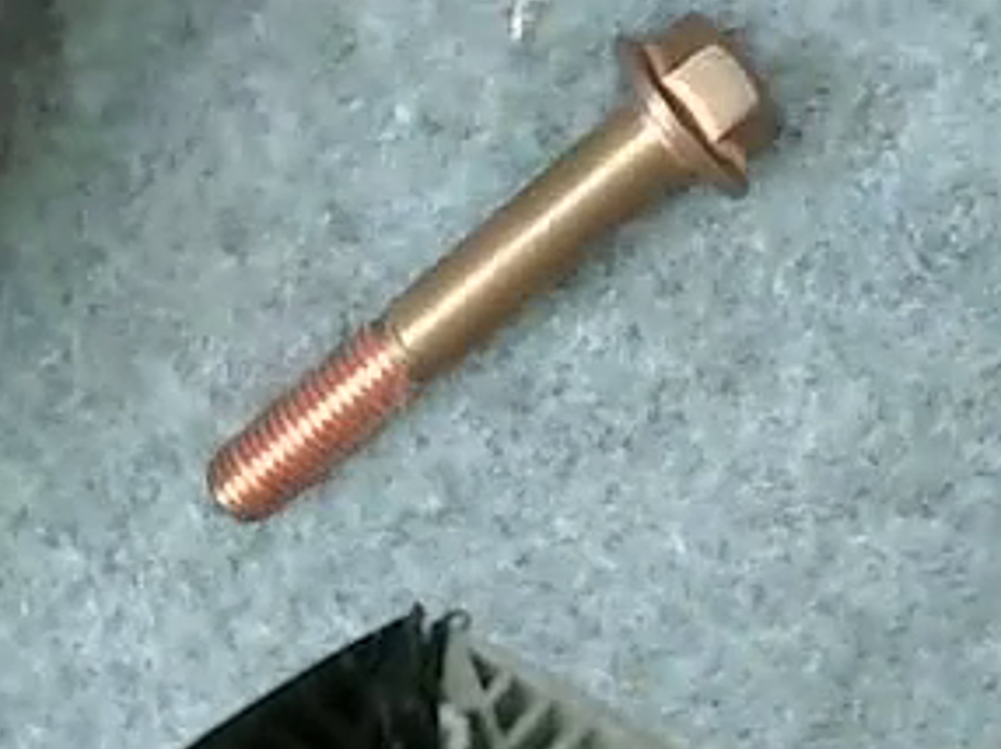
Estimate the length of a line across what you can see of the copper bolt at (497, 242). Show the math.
Actual size ≈ 6.6 cm
Edges: (262, 406), (750, 66)
Apparent size = √((750 - 262)² + (406 - 66)²) = 595 px
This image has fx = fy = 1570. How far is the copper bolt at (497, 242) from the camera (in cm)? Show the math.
Depth = focal length × actual size / apparent size = 1570 × 6.6 / 595 = 17.4 cm
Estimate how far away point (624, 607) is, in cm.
19.9
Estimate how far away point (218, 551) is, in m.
0.188
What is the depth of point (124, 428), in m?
0.179
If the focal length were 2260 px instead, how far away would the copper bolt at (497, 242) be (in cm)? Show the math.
Depth = focal length × actual size / apparent size = 2260 × 6.6 / 595 = 25.1 cm
